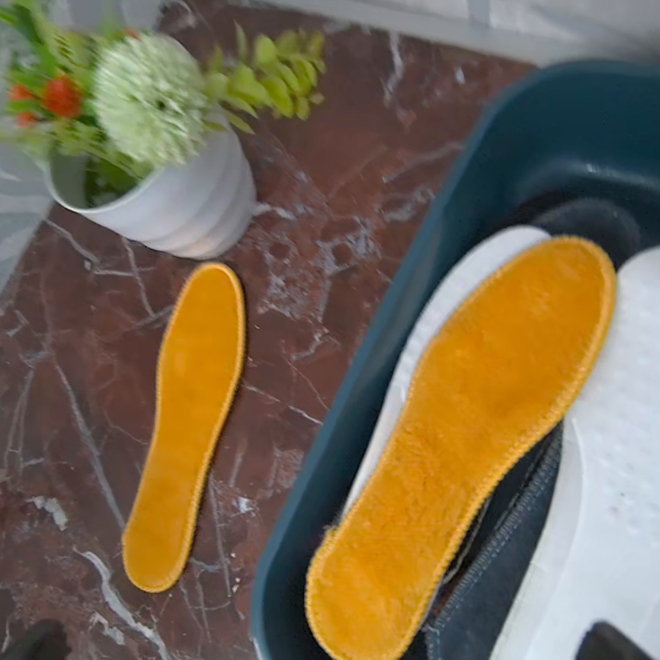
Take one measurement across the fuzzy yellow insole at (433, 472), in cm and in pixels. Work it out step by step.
Physical size: about 23.6 cm
Edge pixels: (320, 642), (588, 242)
Size in the image = sqrt((588 - 320)^2 + (642 - 242)^2) = 481 px
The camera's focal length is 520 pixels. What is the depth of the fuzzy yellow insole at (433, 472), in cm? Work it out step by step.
Depth = focal length * physical size / size in the image = 520 * 23.6 / 481 = 25.5 cm
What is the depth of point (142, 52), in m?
0.272
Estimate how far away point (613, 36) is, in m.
0.349
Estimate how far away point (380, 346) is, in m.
0.285
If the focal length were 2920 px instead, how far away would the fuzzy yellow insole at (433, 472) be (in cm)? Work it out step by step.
Depth = focal length * physical size / size in the image = 2920 * 23.6 / 481 = 143.3 cm
